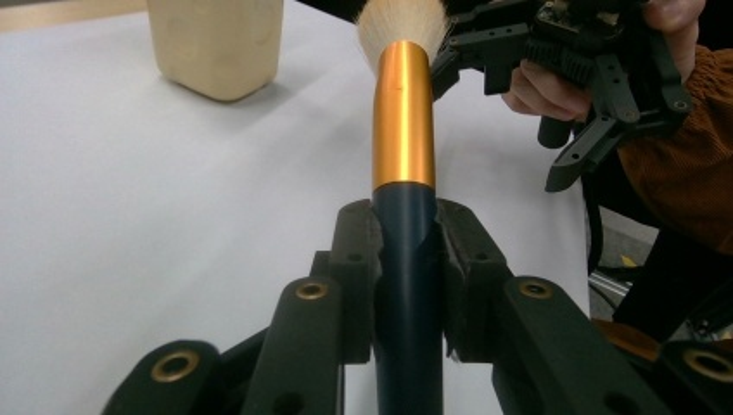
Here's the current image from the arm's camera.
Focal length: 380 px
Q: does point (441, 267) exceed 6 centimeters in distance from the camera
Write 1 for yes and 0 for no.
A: 1
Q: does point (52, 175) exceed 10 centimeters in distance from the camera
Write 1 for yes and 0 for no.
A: 1
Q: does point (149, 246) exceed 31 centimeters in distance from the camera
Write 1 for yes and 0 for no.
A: 0
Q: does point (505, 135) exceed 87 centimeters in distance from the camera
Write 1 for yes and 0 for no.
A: 0
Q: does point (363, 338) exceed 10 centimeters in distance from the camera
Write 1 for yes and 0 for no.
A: 0
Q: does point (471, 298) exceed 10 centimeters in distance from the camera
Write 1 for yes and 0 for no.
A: 0
